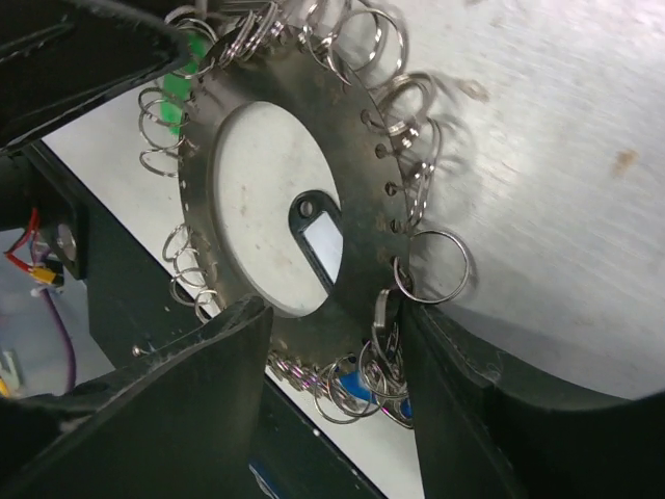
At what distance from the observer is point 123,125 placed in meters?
0.265

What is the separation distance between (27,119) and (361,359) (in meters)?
0.144

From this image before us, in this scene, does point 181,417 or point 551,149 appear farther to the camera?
point 551,149

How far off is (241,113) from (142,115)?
0.286 feet

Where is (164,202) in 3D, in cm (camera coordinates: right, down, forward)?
(-9.3, -2.6, 25.3)

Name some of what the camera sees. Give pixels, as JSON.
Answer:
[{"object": "keyring", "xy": [369, 156]}]

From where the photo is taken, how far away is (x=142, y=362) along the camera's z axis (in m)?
0.091

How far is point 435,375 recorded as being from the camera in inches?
4.21

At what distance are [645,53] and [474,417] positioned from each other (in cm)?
8.4

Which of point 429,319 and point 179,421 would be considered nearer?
point 179,421

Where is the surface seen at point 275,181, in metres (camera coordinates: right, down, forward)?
(-0.023, -0.028, 0.185)

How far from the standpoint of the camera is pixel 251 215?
201 millimetres

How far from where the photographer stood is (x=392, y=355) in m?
0.151

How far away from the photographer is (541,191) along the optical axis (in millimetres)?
115

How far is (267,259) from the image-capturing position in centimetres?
20.1

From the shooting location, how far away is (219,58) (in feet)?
0.591

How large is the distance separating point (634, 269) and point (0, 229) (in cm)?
43.5

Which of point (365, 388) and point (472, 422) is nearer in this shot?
point (472, 422)
